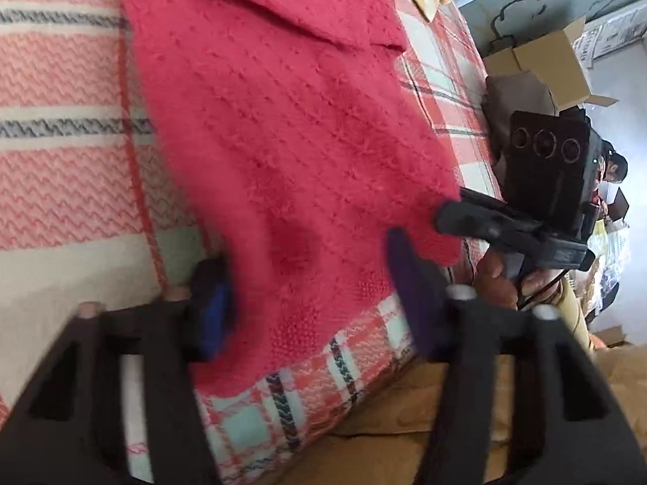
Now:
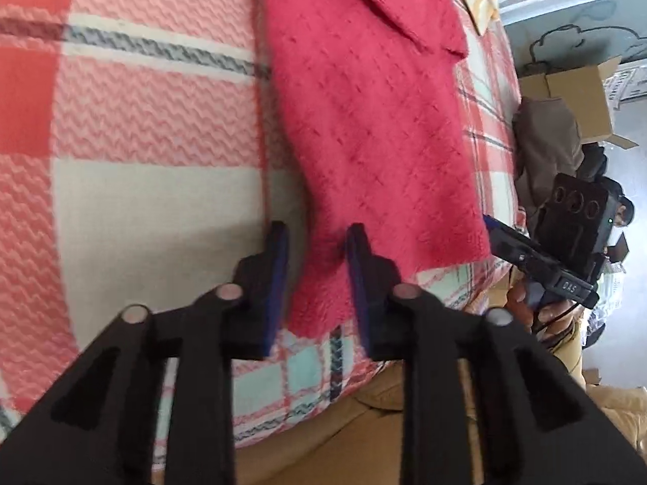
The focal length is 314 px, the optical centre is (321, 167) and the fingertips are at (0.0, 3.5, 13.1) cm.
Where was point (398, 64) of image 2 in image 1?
[306, 72]
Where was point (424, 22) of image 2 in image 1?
[345, 20]
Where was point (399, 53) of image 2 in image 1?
[307, 61]
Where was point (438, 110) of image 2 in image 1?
[373, 113]
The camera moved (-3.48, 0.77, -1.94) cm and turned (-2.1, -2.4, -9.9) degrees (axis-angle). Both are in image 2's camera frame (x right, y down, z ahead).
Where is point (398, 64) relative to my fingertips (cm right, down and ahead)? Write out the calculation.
Same point in image 1: (306, 72)
Lens distortion: too large to triangulate
Depth by eye: about 16.6 cm
Right of the camera: about 4.3 cm
Down from the camera: about -5.8 cm
Offset = (right, down, depth) - fingertips = (4.3, -5.8, 16.6) - (0.0, 3.5, 13.1) = (4.3, -9.3, 3.5) cm
Would the fingertips close on that exact spot? no
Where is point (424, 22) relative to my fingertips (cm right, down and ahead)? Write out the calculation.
Same point in image 1: (345, 20)
Lens distortion: too large to triangulate
Depth by eye: about 19.2 cm
Right of the camera: about 7.1 cm
Down from the camera: about -10.0 cm
Offset = (right, down, depth) - fingertips = (7.1, -10.0, 19.2) - (0.0, 3.5, 13.1) = (7.1, -13.5, 6.1) cm
Would the fingertips close on that exact spot? no
